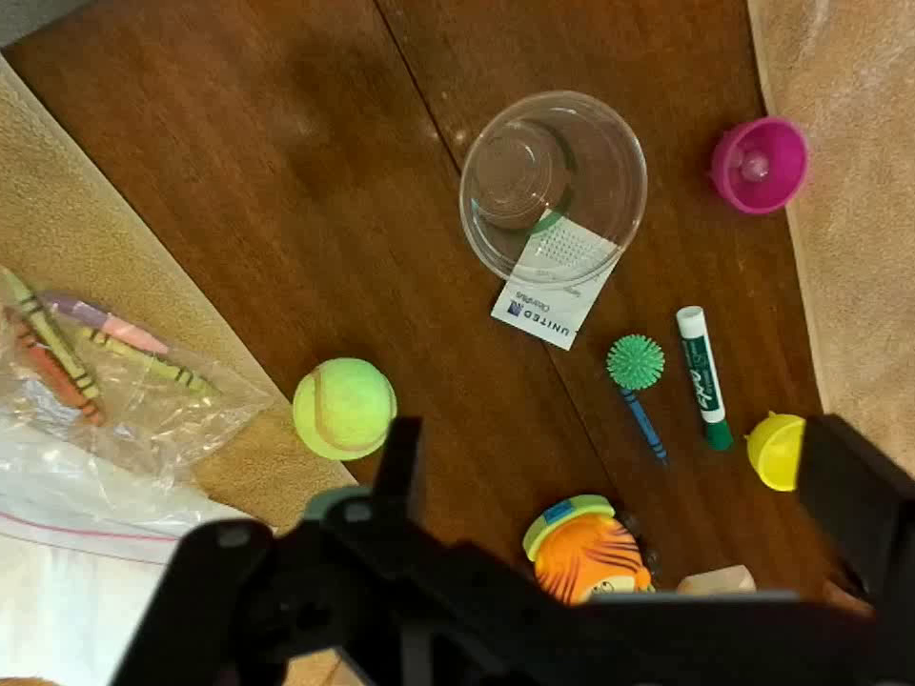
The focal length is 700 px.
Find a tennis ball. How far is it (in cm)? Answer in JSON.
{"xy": [345, 409], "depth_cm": 41.3}
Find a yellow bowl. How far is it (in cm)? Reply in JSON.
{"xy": [770, 451], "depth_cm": 54.3}
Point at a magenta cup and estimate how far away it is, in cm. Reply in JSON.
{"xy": [781, 179], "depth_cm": 45.8}
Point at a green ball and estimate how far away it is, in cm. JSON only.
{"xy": [637, 362], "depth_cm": 47.8}
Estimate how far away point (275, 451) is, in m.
0.468
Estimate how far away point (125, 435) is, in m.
0.426
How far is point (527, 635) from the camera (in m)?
0.081
